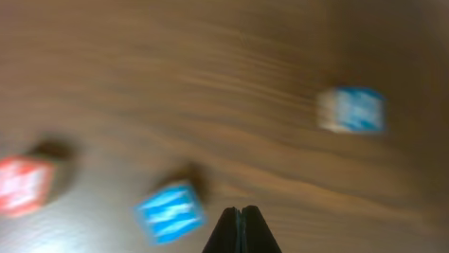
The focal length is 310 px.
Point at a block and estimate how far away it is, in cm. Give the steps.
Position in the image: (169, 213)
Endpoints: (158, 192), (182, 236)
Size in pixels = √((182 - 158)² + (236 - 192)²) = 50 px
True size ≈ 3.4 cm
Distance from the camera = focal length × true size / size in pixels = 310 × 3.4 / 50 = 21.1 cm
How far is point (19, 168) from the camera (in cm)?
19.0
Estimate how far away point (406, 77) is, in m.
0.27
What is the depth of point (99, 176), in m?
0.23
